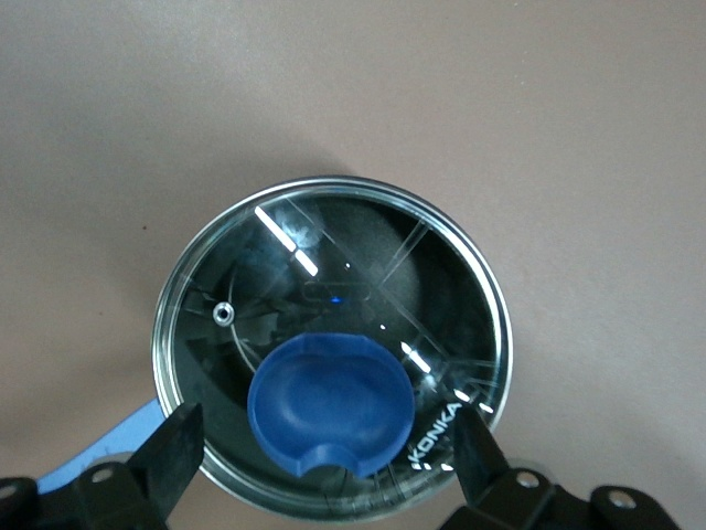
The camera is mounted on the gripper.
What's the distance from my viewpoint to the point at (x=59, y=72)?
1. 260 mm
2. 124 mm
1
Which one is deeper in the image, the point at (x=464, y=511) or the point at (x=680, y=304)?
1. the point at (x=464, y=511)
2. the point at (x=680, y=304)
2
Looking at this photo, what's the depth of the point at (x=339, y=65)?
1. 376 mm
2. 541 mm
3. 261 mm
3
